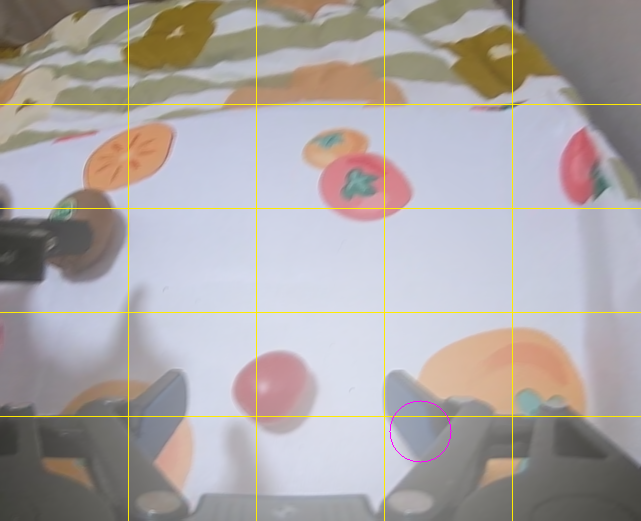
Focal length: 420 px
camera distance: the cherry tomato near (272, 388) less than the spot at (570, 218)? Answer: Yep
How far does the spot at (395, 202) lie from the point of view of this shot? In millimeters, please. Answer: 267mm
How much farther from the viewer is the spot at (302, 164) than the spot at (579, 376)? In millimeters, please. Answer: 109mm
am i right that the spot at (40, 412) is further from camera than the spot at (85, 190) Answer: Nope
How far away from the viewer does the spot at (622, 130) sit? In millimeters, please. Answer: 736mm
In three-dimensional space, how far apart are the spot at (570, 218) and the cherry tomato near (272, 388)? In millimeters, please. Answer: 212mm
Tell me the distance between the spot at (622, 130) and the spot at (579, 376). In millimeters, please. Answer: 840mm
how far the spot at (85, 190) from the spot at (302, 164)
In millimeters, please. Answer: 151mm
